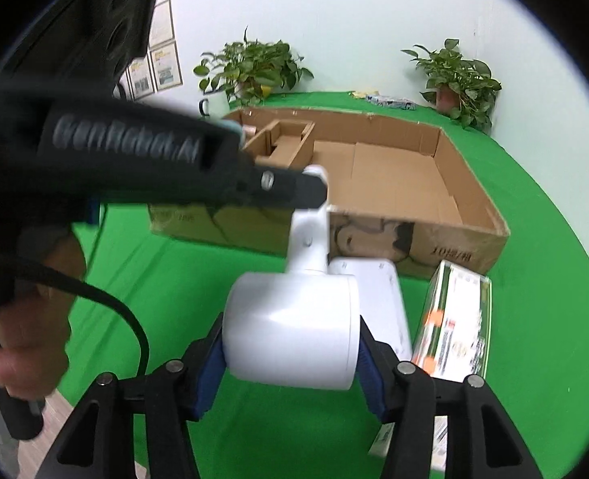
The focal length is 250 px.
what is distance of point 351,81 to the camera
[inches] approx. 37.4 in
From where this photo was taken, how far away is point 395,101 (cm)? approx. 77.1 cm
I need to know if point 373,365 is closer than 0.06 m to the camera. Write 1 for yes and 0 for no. 0
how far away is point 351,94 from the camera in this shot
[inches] approx. 35.8 in
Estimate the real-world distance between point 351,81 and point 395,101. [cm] approx. 29.7 cm
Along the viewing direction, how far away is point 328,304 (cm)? approx. 9.3 cm
